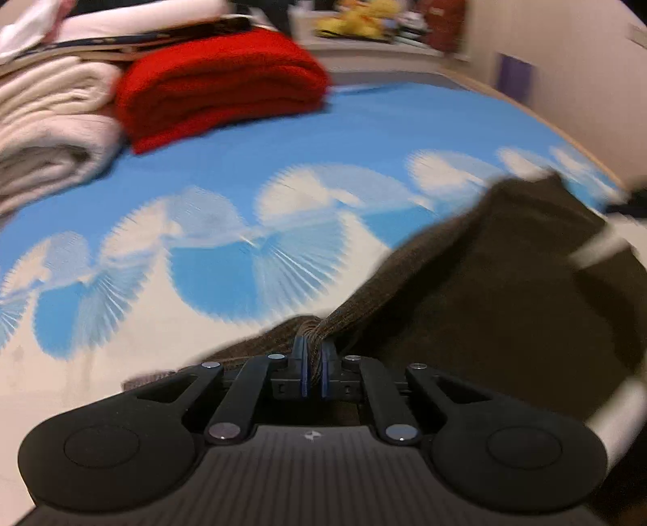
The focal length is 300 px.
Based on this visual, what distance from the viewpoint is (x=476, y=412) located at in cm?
6.3

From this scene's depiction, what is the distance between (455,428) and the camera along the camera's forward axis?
2.29 inches

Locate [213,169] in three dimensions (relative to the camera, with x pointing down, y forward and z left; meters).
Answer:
(-0.216, 0.594, 0.219)

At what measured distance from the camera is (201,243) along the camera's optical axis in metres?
0.45

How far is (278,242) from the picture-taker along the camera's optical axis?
449 mm

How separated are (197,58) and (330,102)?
46.0 centimetres

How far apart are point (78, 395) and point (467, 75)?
202.3 cm

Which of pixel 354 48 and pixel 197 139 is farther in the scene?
pixel 354 48

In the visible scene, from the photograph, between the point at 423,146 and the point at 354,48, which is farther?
the point at 354,48

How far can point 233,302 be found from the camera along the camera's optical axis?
37.7cm

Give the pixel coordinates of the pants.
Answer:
(505, 283)

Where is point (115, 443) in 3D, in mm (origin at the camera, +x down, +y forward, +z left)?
(38, 48, 44)

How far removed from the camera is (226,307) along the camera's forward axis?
0.37m

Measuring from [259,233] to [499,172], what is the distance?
0.58 meters

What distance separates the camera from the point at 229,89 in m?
0.65

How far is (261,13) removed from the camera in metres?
0.73

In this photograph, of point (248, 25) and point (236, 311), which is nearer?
point (236, 311)

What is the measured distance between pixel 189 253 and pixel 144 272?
7.8 centimetres
